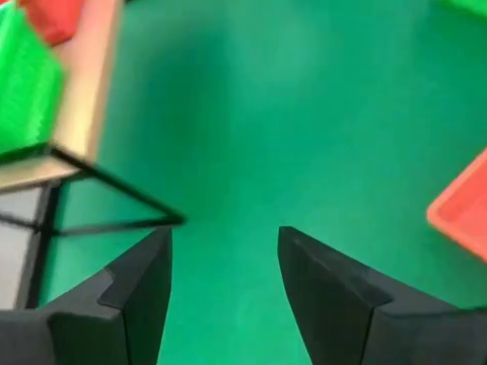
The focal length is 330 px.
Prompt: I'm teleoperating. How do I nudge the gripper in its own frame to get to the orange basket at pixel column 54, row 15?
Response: 0.143 meters to the left, 0.100 meters up, 0.232 meters forward

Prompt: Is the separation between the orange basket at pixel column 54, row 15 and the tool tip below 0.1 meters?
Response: Nope

